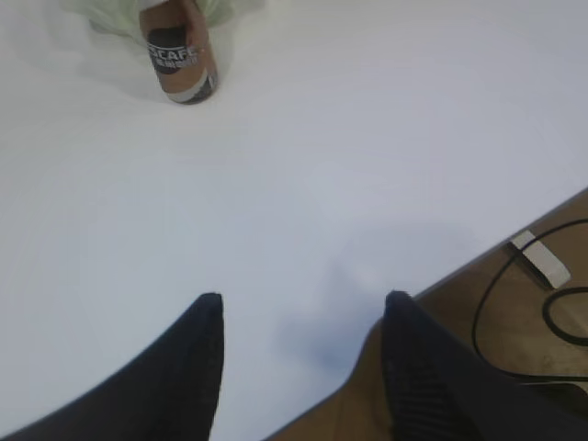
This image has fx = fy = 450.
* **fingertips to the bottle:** Left 106 mm, up 73 mm, forward 311 mm.
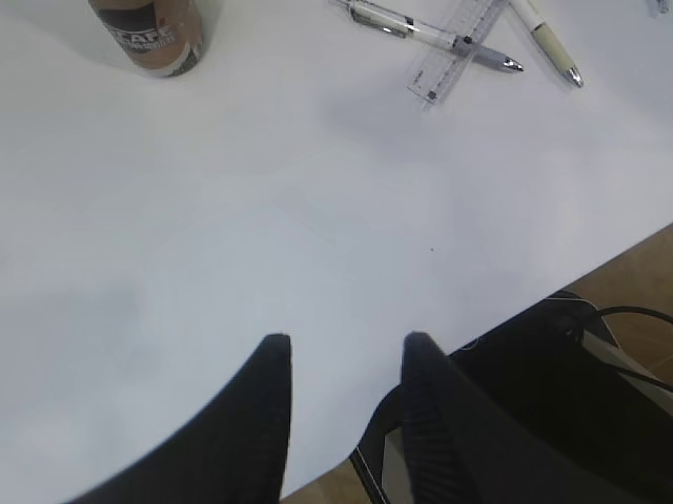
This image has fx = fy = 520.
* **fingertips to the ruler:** Right 98 mm, up 83 mm, forward 322 mm.
